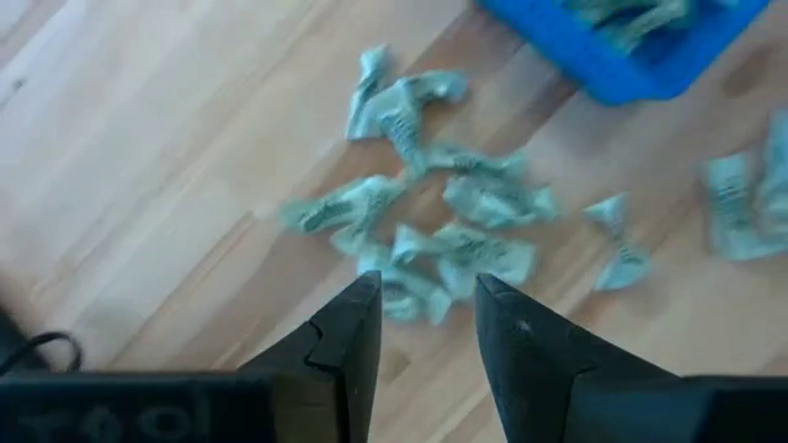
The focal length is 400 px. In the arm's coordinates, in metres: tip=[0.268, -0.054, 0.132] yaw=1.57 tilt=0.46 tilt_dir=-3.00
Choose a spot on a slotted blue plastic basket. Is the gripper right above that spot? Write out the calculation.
Slotted blue plastic basket: at (649, 81)
Going straight down, the gripper lands at: (431, 280)
Error right in the picture ≈ 0.109 m
Error up in the picture ≈ 0.097 m
Picture right, in the arm's axes = (cos(yaw), sin(yaw)) = (cos(1.57), sin(1.57)) = (0.001, 1.000)
Picture up, in the arm's axes = (-sin(yaw), cos(yaw)) = (-1.000, 0.001)
Move = error right × picture right + error up × picture up = 0.109 × (0.001, 1.000) + 0.097 × (-1.000, 0.001) = (-0.097, 0.109) m
New position = tip + move = (0.268, -0.054) + (-0.097, 0.109) = (0.171, 0.055) m
Length of the move = √((-0.097)² + 0.109²) = 0.146 m
Lined up (within 0.02 m)? 0.146 ≥ 0.02, so no
